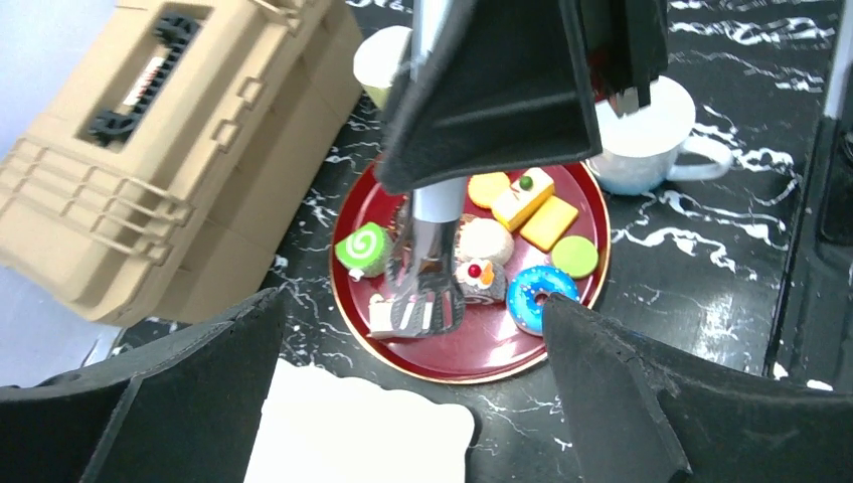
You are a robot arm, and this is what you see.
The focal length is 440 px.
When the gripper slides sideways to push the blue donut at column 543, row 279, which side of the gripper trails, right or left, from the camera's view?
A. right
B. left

B.

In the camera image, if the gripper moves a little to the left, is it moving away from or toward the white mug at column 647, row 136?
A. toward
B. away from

B.

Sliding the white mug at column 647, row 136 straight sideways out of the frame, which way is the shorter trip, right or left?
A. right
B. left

A.

